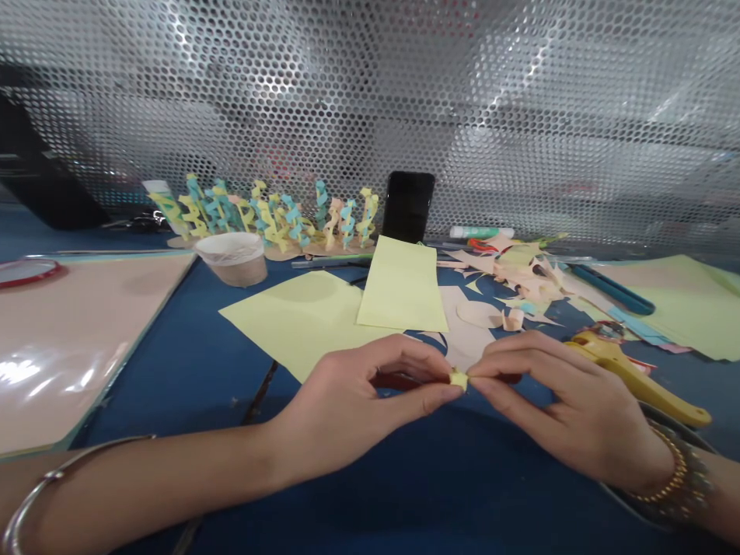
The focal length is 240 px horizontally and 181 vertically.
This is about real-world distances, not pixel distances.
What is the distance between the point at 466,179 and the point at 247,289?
407 millimetres

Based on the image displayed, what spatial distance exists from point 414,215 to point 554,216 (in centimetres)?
26.9

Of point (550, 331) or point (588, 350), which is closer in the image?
point (588, 350)

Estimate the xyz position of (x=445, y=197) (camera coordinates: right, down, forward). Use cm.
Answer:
(13.3, -18.7, 42.3)

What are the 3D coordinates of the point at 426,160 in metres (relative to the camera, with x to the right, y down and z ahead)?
(0.089, -0.243, 0.378)

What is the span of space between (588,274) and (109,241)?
0.820 meters

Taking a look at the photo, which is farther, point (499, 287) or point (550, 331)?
point (499, 287)

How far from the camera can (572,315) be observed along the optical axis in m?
0.310

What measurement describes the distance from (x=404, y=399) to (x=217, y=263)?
0.271 metres

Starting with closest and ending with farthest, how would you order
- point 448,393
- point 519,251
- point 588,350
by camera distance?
point 448,393 → point 588,350 → point 519,251

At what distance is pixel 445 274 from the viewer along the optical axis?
38.7cm

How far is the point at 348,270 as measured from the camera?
1.234 feet

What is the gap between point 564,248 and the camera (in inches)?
19.03

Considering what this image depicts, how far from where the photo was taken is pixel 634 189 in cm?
40.7

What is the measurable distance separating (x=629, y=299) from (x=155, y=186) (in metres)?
0.737

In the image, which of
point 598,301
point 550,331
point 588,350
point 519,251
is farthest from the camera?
point 519,251

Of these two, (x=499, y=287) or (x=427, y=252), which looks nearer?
(x=499, y=287)

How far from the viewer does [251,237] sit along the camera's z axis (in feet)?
1.034

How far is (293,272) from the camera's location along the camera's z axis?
37.0 cm

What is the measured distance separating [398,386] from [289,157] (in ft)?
1.460

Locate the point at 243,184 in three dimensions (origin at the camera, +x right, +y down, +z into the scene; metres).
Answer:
(-0.213, -0.209, 0.425)

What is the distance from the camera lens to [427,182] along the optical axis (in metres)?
0.394

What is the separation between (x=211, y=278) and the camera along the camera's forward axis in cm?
35.1
